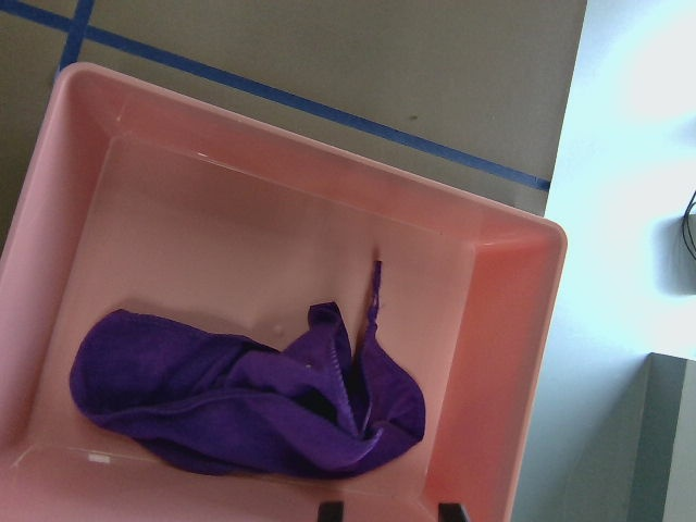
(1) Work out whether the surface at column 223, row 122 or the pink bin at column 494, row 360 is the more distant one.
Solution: The pink bin at column 494, row 360
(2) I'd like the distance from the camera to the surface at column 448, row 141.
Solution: ~43.4 cm
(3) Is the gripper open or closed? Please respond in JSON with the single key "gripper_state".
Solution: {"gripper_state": "open"}
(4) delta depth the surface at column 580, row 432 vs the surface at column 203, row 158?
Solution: ~111.9 cm
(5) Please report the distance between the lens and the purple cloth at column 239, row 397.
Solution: ~36.5 cm
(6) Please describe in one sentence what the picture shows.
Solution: The picture shows a crumpled purple cloth lying inside a pink bin, with the tips of a gripper visible at the bottom edge and a brownish surface marked with blue lines behind the bin.
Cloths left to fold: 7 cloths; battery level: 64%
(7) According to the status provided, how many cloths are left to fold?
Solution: There are 7 cloths left to fold.
